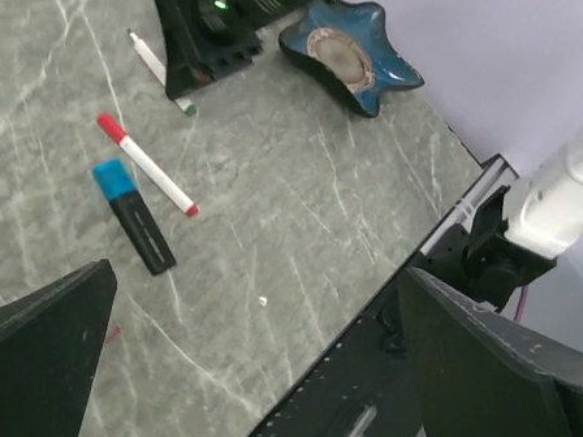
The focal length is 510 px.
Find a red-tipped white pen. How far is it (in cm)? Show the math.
Pixel: (109, 125)
Opposite edges: (100, 115), (195, 213)
Apparent size = √((195 − 100)² + (213 − 115)²) = 136 px
Actual size ≈ 12.3 cm
Depth = focal length × actual size ÷ apparent size = 510 × 12.3 ÷ 136 = 46.1 cm
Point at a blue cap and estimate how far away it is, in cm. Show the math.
Pixel: (115, 181)
Opposite edges: (105, 163), (121, 196)
Apparent size = √((121 − 105)² + (196 − 163)²) = 37 px
Actual size ≈ 3.2 cm
Depth = focal length × actual size ÷ apparent size = 510 × 3.2 ÷ 37 = 44.1 cm
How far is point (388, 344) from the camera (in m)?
0.51
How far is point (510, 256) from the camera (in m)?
0.45
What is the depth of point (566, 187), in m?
0.39
